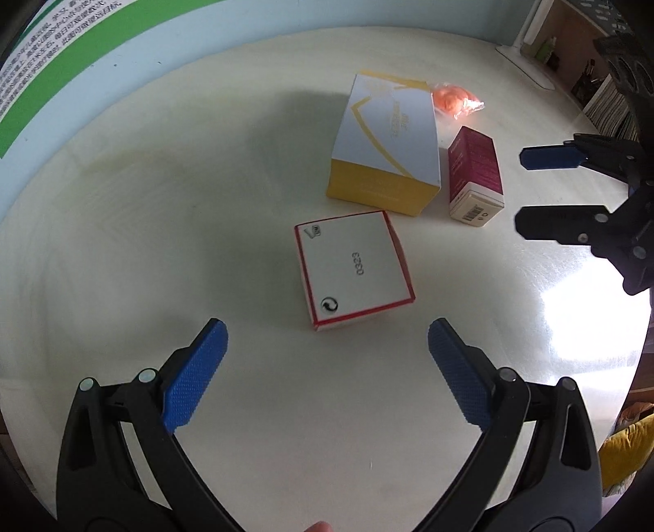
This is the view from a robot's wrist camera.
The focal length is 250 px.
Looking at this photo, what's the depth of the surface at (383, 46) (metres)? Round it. ~0.24m
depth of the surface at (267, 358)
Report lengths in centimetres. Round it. ~12cm
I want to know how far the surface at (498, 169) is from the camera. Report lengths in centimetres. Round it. ~14cm
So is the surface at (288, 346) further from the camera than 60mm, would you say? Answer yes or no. Yes
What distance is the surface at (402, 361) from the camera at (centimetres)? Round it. ~12cm
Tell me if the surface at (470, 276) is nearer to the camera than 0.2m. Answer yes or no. Yes
